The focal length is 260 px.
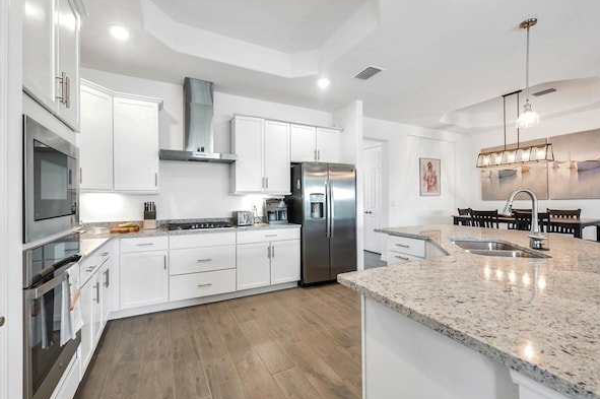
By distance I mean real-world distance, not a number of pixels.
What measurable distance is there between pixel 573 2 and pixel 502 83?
1.63 m

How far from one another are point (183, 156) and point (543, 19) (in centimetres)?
374

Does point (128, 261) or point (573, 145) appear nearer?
point (128, 261)

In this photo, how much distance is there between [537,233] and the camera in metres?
1.83

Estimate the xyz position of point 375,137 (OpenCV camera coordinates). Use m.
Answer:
(1.45, -1.19, 5.11)

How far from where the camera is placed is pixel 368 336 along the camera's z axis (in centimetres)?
104

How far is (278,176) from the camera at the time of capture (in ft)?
12.6

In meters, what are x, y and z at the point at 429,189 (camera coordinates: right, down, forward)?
(2.84, -0.22, 5.75)

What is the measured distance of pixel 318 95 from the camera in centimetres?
394

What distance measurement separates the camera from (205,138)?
3395 mm

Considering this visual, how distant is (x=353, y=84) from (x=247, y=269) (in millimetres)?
2809

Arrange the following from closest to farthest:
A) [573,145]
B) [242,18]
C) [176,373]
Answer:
[176,373]
[242,18]
[573,145]

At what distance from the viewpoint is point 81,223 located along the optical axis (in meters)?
2.97

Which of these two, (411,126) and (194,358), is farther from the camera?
(411,126)

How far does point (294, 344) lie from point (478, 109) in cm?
562

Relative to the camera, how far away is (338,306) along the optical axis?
9.95 ft

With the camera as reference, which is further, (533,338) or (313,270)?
(313,270)

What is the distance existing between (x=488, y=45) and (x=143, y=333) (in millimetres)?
4393

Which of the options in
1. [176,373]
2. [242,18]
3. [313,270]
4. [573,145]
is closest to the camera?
[176,373]

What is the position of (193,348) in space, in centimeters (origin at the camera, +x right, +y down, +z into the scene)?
(-89, 125, 219)

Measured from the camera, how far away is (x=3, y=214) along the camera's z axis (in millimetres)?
778

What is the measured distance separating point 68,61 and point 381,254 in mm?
5416

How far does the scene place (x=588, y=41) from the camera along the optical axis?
2587mm
